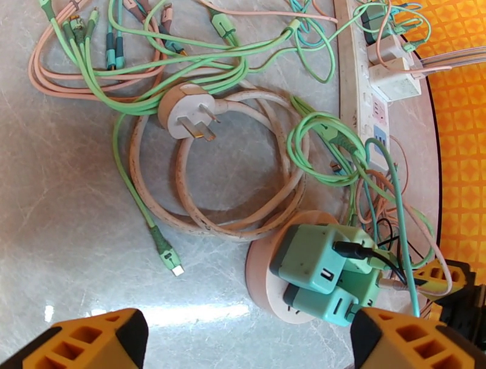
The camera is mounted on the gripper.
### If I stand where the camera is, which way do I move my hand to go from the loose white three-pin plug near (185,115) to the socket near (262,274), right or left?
right

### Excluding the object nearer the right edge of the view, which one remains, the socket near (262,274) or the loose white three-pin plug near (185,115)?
the loose white three-pin plug

